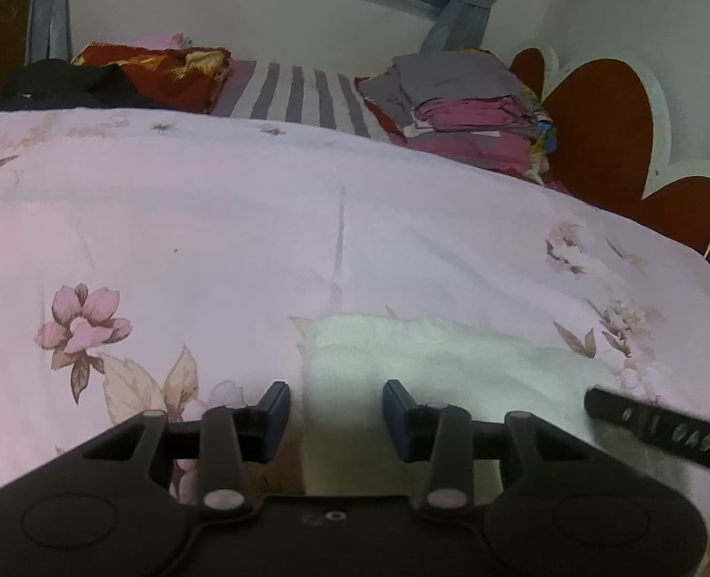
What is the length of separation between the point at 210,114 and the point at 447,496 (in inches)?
43.20

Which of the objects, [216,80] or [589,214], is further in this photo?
[216,80]

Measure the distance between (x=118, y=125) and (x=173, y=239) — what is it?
0.587 feet

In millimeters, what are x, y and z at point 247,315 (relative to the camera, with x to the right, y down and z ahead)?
(-54, 14, 186)

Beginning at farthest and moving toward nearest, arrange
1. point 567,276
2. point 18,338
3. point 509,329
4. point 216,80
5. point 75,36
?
point 75,36 > point 216,80 > point 567,276 > point 509,329 > point 18,338

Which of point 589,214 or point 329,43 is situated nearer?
point 589,214

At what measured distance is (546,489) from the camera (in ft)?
0.189

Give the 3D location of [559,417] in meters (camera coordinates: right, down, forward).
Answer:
(0.112, 0.069, 0.176)

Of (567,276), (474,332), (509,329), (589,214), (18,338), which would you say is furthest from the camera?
(589,214)

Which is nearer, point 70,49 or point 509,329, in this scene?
point 509,329

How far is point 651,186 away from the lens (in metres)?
0.857

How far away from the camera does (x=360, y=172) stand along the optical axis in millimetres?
313

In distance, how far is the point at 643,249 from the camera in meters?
0.446

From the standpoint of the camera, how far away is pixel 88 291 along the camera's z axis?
0.162 meters

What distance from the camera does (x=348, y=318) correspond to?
7.65 inches

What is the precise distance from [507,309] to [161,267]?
22.4 cm

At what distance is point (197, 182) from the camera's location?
0.245 metres

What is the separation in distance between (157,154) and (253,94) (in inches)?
40.26

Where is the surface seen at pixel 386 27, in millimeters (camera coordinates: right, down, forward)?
(157, -1193, 1429)

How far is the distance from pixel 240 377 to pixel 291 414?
2.9 centimetres

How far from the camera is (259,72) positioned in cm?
128.7

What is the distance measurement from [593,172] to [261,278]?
131.4 centimetres

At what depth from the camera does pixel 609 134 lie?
100.5cm
